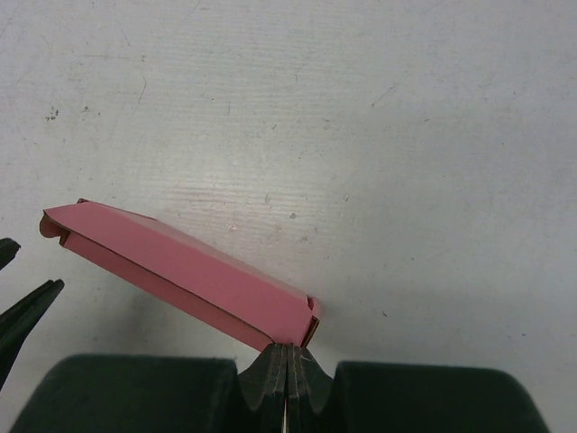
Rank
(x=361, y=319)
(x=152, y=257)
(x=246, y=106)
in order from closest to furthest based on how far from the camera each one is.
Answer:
(x=152, y=257)
(x=361, y=319)
(x=246, y=106)

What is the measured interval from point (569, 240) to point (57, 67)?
0.379 meters

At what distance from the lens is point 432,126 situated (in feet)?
0.779

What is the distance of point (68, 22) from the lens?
27.1cm

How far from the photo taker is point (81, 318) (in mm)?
243

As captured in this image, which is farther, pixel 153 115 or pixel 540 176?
pixel 153 115

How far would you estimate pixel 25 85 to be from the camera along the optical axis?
0.268 m

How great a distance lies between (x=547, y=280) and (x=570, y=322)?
2.7 cm

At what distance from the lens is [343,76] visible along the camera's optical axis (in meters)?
0.247

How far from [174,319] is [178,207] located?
0.249 feet

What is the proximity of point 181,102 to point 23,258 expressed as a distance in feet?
0.523

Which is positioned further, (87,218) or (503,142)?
(503,142)

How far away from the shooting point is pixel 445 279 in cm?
22.5

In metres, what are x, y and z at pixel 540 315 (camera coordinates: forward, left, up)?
(0.217, -0.157, -0.062)

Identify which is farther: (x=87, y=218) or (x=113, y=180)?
(x=113, y=180)

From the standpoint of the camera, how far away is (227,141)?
249mm

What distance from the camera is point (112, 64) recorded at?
0.866 feet

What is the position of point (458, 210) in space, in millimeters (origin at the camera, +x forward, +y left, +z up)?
(230, -112, 3)

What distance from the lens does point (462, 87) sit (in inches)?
9.41

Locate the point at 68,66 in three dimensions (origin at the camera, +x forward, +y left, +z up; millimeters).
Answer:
(267, 166, 113)

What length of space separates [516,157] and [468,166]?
31mm

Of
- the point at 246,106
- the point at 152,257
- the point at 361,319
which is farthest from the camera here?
the point at 246,106

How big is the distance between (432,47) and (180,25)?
0.183 metres
